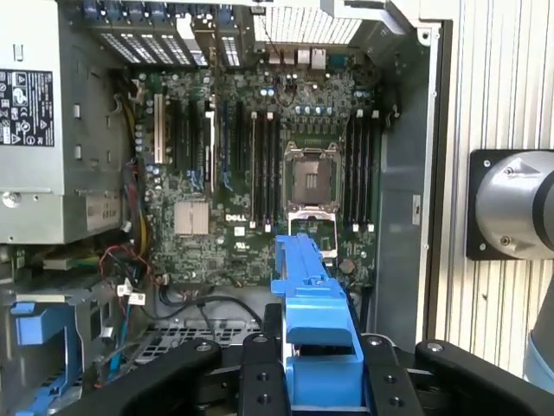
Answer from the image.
Operator: Determine whether the spot at pixel (222, 318) is located at a distance greater than 880 mm from the camera.
Robot: no
Operator: i need the depth for the motherboard located at (260, 173)
Use a full sentence.
Robot: By my estimate, the motherboard located at (260, 173) is 460 mm from the camera.
Operator: Need the farther of the spot at pixel (436, 246) and the spot at pixel (194, 117) from the camera. Use a full sentence.
Robot: Checking the spot at pixel (436, 246) against the spot at pixel (194, 117), the farther from the camera turns out to be the spot at pixel (194, 117).
Operator: The spot at pixel (180, 99) and the spot at pixel (457, 290): which of them is farther from the lens? Use a full sentence.
Robot: From the camera's viewpoint, the farther of the spot at pixel (180, 99) and the spot at pixel (457, 290) is the spot at pixel (457, 290).
Operator: How far do you reckon the spot at pixel (194, 117) is from the motherboard located at (260, 173)? Use a full sentence.
Robot: From the spot at pixel (194, 117) to the motherboard located at (260, 173) it is 115 mm.
Operator: What distance is the spot at pixel (142, 286) from the camera at? Use a full sentence.
Robot: Looking through the camera, the spot at pixel (142, 286) is about 435 mm away.
Operator: Give me the range from the camera to the spot at pixel (460, 224). Use a full sentence.
Robot: The camera is separated from the spot at pixel (460, 224) by 515 mm.
